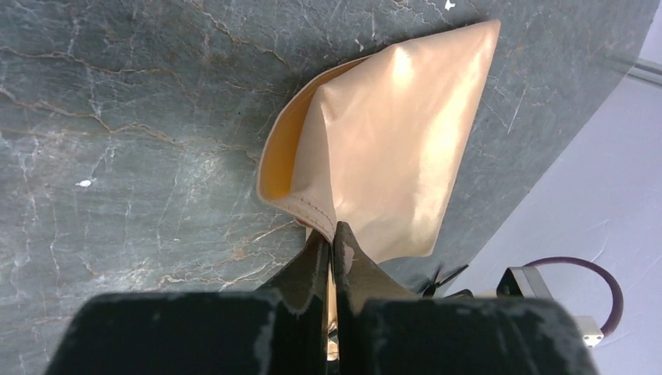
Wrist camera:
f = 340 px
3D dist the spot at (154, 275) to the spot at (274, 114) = 11.4 cm
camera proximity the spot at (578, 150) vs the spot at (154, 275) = the spot at (154, 275)
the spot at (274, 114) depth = 18.0 cm
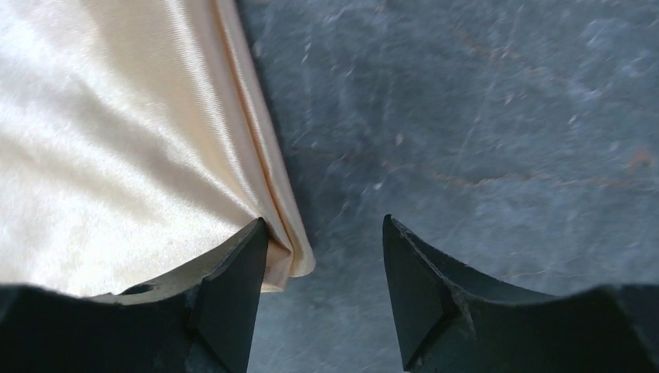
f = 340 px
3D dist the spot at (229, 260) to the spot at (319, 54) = 9.1 cm
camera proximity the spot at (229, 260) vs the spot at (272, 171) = the spot at (229, 260)
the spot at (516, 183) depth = 17.5 cm
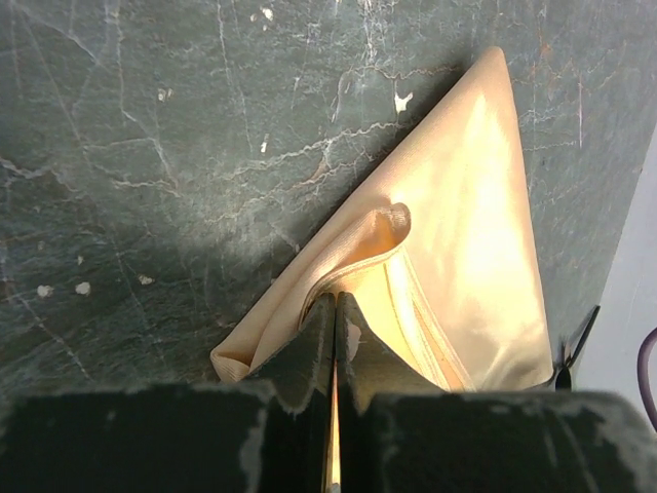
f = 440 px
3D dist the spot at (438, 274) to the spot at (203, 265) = 11.8 cm
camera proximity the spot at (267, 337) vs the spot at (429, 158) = the spot at (267, 337)
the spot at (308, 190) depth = 13.7 cm
